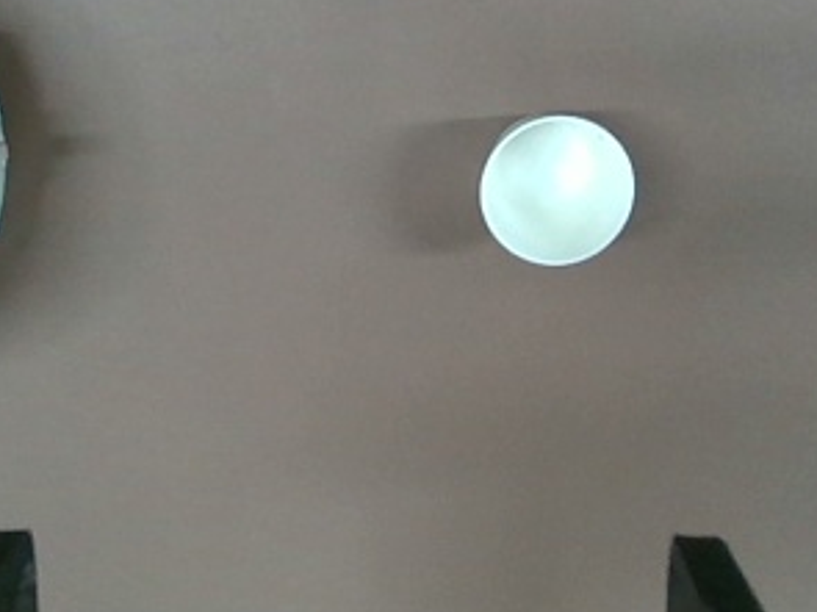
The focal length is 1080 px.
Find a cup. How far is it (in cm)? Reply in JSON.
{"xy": [560, 184], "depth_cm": 56.3}
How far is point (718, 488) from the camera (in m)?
0.666
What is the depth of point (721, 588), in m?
0.133
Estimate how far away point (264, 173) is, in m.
0.618
